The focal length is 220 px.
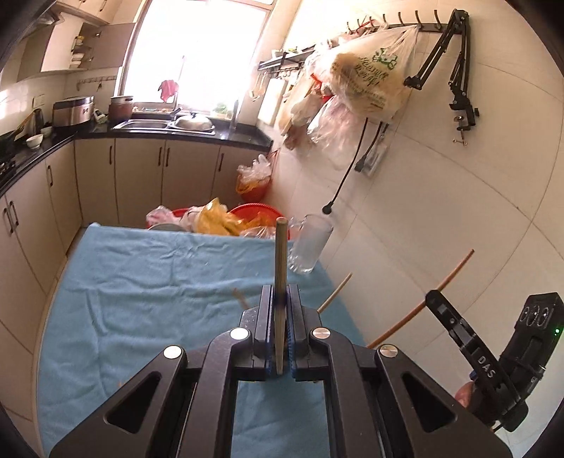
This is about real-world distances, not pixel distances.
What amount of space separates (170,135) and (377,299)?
139.4 centimetres

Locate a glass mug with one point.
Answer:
(310, 246)

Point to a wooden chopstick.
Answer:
[281,254]

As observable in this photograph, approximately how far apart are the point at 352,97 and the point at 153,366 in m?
0.64

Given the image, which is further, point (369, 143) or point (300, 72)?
point (300, 72)

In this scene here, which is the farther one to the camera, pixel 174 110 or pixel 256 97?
pixel 256 97

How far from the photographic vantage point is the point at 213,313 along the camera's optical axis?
16.06 inches

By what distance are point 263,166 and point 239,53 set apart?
119.5 centimetres

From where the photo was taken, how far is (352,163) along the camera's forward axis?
26.47 inches

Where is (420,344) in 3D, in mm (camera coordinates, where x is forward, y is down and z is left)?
(413, 279, -356)

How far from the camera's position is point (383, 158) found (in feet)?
1.87

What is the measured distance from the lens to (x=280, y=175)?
1230 millimetres

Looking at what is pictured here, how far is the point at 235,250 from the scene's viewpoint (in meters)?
0.58

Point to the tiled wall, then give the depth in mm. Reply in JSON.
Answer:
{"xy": [440, 211], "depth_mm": 408}

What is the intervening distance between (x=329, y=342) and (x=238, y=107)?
6.293ft

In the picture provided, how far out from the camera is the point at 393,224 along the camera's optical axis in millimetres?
542

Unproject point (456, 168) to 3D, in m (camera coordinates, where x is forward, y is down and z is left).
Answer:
(0.360, -0.154, -0.405)

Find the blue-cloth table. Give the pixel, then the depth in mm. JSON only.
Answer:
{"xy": [140, 282], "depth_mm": 394}

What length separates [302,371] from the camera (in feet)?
0.23

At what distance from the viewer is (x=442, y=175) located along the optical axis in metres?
0.40

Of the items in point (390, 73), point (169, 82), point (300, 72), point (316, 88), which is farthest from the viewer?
point (169, 82)
